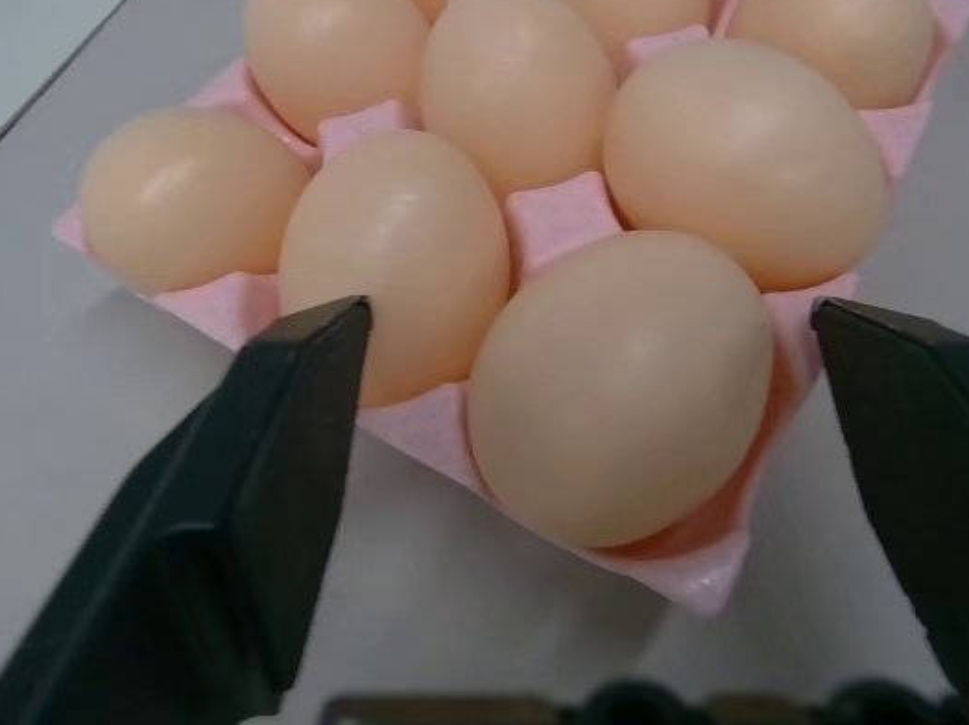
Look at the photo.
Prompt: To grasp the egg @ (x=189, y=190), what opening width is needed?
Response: roughly 38 mm

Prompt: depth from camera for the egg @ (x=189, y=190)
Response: Estimated at 121 mm.

